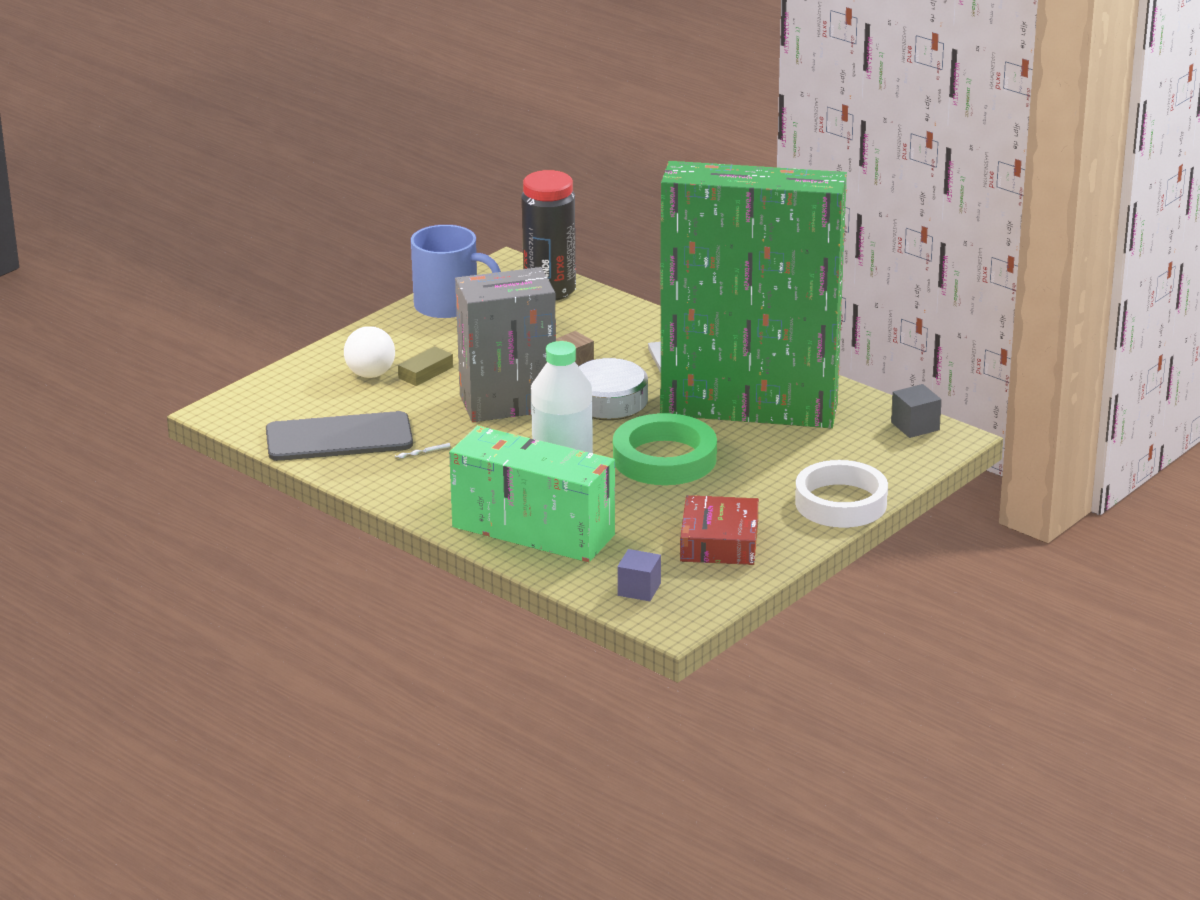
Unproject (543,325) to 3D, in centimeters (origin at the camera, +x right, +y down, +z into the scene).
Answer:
(-6.1, -13.3, 300.6)

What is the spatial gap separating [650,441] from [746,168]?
30.9 centimetres

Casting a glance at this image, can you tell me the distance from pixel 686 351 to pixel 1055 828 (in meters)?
0.998

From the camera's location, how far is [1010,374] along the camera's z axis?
4.144 m

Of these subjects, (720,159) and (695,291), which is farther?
(720,159)

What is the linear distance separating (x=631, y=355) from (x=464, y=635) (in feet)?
3.160

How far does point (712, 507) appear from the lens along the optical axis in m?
2.830

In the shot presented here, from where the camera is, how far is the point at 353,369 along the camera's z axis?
311.2cm

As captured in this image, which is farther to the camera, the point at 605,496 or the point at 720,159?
the point at 720,159

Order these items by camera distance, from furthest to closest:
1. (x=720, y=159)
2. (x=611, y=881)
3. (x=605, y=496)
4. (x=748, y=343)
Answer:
(x=720, y=159) > (x=611, y=881) > (x=748, y=343) > (x=605, y=496)

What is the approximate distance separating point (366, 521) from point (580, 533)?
9.78 inches

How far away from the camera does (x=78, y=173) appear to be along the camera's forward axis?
5.417 metres

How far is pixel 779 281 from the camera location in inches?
116.02

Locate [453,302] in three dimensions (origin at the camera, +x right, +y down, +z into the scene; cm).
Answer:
(-17.0, -17.1, 324.7)

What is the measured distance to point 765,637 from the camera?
401.9 cm

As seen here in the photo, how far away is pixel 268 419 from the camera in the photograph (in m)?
3.053

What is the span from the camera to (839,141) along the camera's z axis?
171.21 inches
